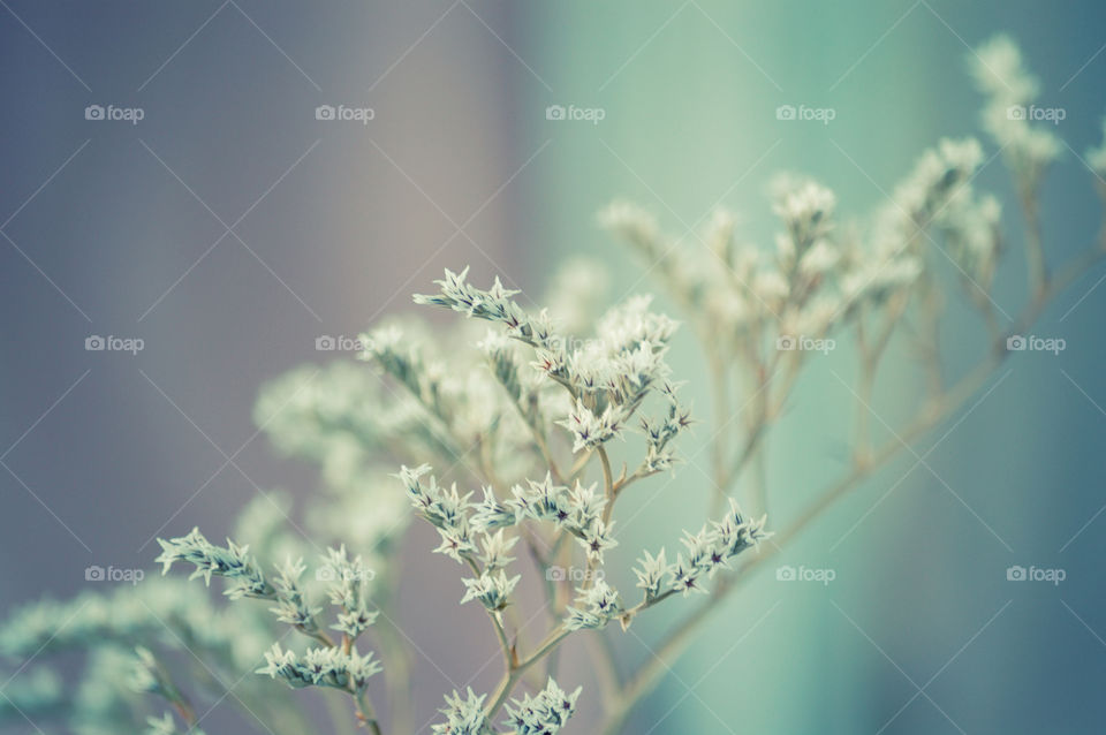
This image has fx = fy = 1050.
Distance, the flowering sprig at 217,565 to the white flower cluster at 576,363? I need it in cm. Leave out the unit. -> 6.0
